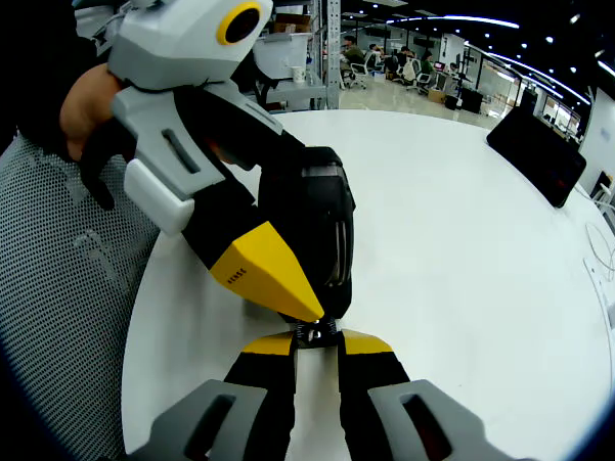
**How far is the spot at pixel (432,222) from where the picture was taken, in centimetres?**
About 18.0 cm

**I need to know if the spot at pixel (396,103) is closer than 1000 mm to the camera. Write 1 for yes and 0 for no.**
0

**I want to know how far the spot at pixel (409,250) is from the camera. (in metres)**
About 0.161 m

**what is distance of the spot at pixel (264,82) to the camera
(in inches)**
About 29.6 in

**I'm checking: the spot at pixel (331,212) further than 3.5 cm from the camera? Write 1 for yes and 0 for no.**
1

